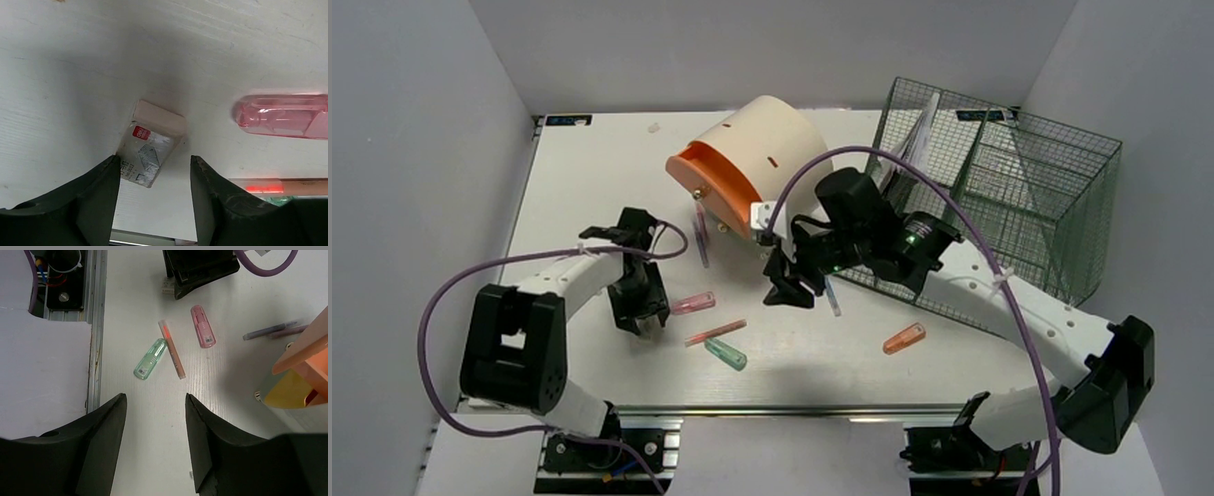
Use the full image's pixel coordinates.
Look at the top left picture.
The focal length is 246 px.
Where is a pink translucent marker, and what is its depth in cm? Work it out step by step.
Pixel: (305, 117)
Opposite edges: (298, 137), (301, 94)
Span in pixels = sqrt((301 - 298)^2 + (137 - 94)^2) = 43 px
Actual span: about 2.4 cm
Distance from the camera = focal length * actual span / span in pixels = 246 * 2.4 / 43 = 13.7 cm
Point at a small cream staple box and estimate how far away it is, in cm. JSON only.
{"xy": [149, 144], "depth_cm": 13.5}
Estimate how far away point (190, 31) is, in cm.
10.8
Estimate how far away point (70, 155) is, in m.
0.17
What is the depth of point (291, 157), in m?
0.17
